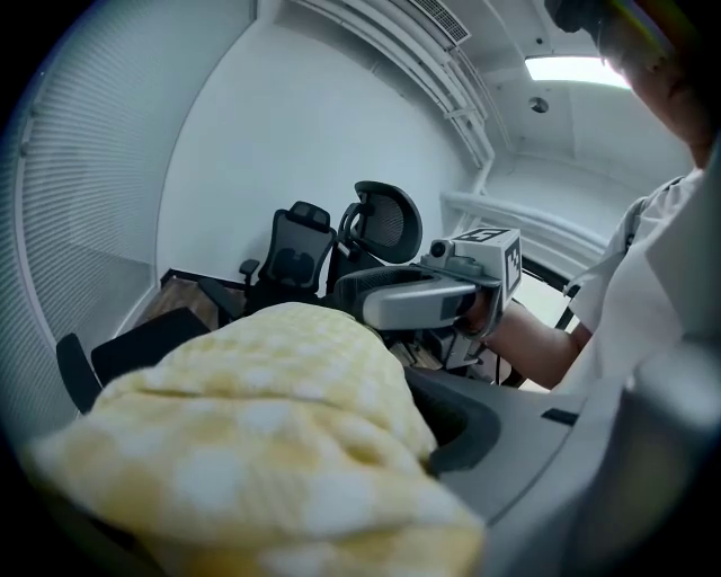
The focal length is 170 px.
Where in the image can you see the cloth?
(272, 417)

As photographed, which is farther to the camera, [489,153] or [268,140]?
[489,153]

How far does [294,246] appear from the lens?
1256 millimetres

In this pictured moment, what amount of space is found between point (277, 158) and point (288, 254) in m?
0.838

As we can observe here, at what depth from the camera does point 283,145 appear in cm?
110.0

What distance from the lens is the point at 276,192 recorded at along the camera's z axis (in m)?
1.279

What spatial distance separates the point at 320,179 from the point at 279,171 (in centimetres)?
36.9

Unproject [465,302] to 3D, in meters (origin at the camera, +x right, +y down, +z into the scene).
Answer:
(0.087, 0.014, 0.132)

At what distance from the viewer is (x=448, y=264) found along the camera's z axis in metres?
0.164

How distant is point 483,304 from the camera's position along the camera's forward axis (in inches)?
5.41

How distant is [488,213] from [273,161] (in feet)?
7.762

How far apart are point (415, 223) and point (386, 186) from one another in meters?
0.107

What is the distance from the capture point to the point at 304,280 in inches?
53.56

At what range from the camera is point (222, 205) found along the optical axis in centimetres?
109.6

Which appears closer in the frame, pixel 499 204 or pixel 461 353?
pixel 461 353

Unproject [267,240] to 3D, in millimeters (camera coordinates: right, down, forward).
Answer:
(-903, -434, 1453)

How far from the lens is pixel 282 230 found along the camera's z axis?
1194 mm
